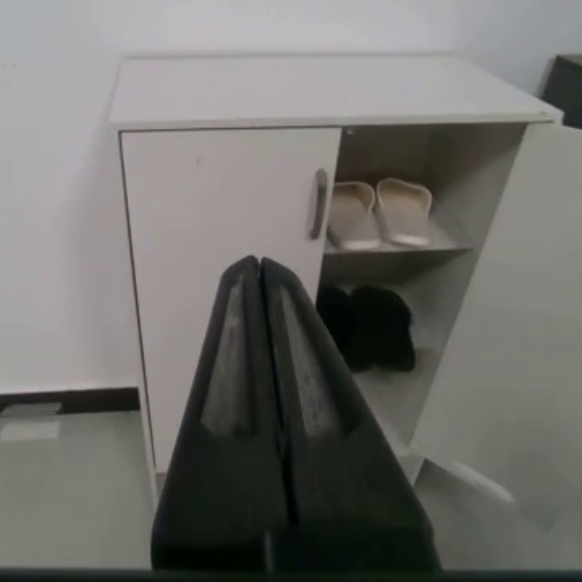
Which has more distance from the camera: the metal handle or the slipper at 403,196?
The slipper
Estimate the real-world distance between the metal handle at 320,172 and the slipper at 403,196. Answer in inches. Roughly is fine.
About 10 inches
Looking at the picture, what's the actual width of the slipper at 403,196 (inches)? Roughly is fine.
About 3 inches
